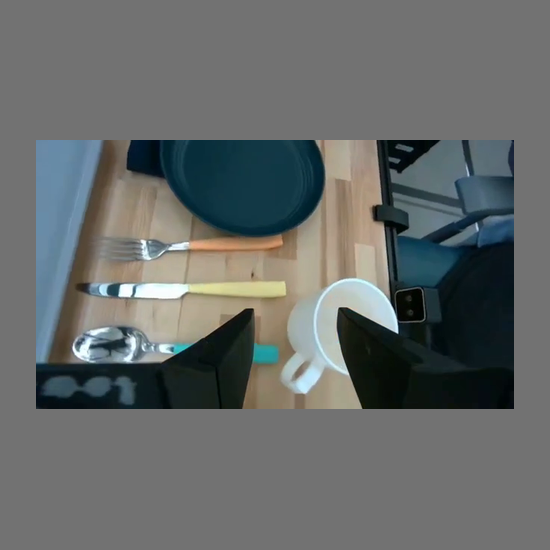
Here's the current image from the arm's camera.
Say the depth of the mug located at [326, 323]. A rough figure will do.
approximately 300 mm
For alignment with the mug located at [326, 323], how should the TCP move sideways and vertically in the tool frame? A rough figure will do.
51 mm right; 101 mm down
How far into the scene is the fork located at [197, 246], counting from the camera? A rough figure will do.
approximately 277 mm
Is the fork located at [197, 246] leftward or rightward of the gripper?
left
